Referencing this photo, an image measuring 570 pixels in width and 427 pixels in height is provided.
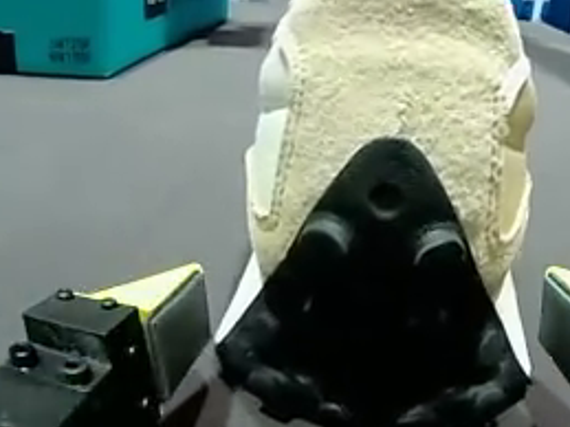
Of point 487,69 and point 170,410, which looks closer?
point 487,69

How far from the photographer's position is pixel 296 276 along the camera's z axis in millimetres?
89

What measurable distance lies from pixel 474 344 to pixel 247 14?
77.2 centimetres

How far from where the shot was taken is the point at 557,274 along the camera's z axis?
0.10 m

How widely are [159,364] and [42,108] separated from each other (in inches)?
12.49

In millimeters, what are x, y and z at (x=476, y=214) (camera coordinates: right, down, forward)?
(34, 1, 80)

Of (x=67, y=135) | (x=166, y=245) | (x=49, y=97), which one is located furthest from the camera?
(x=49, y=97)

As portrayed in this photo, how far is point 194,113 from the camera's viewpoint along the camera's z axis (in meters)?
0.33

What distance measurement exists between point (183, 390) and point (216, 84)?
1.000ft

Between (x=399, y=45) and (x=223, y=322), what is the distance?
0.10 metres

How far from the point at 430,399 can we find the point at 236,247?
0.11 metres

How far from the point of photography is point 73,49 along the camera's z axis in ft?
1.30

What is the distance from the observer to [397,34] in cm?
7.4

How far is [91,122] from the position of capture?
0.32 m

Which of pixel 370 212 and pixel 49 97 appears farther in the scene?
pixel 49 97

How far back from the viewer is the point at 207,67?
44.3 cm

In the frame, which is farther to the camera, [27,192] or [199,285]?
[27,192]

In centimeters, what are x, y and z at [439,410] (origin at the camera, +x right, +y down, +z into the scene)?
(3.5, 5.1, 10.5)

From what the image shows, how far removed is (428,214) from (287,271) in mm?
31

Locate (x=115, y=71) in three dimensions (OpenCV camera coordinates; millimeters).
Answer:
(-168, -125, 414)

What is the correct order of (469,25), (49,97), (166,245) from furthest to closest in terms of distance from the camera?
(49,97), (166,245), (469,25)

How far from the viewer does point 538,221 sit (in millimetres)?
197

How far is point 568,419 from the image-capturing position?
10.8 centimetres
